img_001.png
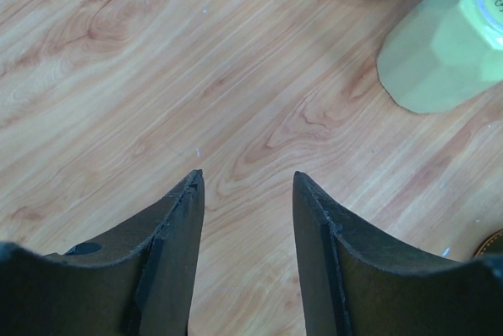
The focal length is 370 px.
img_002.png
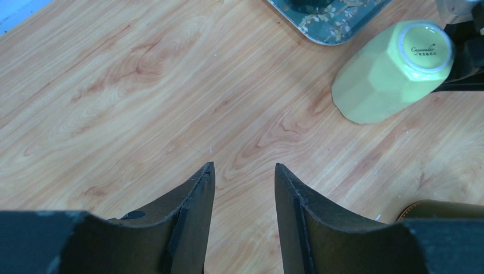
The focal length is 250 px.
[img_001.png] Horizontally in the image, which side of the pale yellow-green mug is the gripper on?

left

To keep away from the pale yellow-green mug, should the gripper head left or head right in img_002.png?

left

